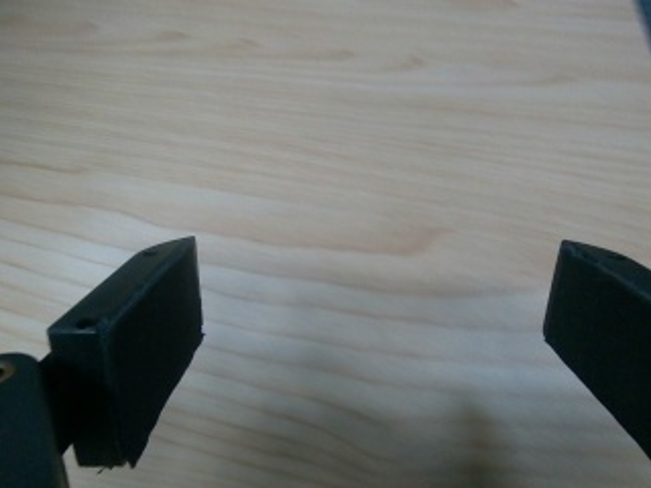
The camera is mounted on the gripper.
the surface at (312, 354) to the surface at (491, 153) straight line:
10.5 cm
range to the surface at (491, 153):
17.0 cm
the surface at (538, 350) depth estimate:
12.5 cm
the surface at (403, 340) z-depth:
12.7 cm
estimated depth of the surface at (595, 236):
14.7 cm
range to the surface at (312, 354):
12.5 cm
camera range to the surface at (416, 84):
19.5 cm
the surface at (257, 269) distance from lens:
14.1 cm
